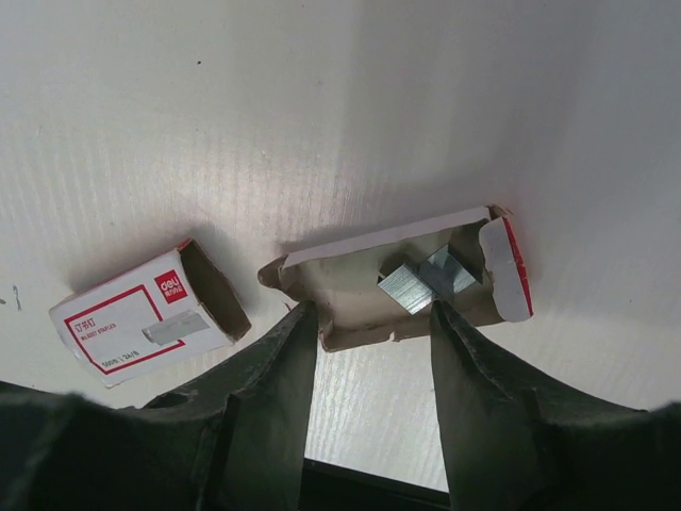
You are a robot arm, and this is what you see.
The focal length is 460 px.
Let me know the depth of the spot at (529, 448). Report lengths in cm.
4.9 centimeters
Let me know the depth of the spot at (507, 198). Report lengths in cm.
13.0 centimeters
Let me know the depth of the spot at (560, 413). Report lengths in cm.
6.0 centimeters
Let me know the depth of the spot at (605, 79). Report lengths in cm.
10.9 centimeters
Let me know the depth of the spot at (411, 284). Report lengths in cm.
14.4 centimeters
